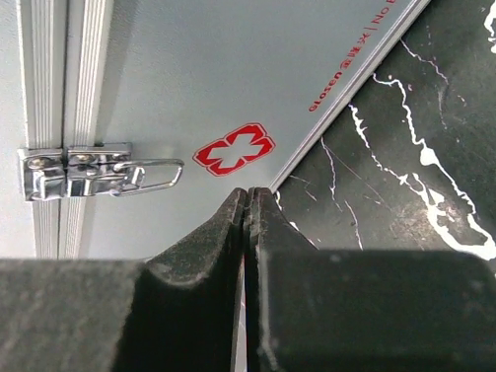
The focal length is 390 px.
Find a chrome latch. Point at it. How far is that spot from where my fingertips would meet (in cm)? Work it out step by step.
Where the fingertips would meet: at (247, 195), depth ≈ 14.9 cm
Chrome latch: at (85, 172), depth ≈ 13.7 cm
Ahead = object depth - fingertip depth = 13.7 - 14.9 = -1.2 cm
Right of the fingertips ≈ -5.7 cm
Down from the fingertips ≈ -0.9 cm
Straight-line distance = √(ahead² + right² + down²) = √((-1.2)² + (-5.7)² + (-0.9)²) = 5.9 cm
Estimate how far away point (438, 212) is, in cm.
14.6
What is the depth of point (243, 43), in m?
0.12
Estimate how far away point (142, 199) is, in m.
0.18
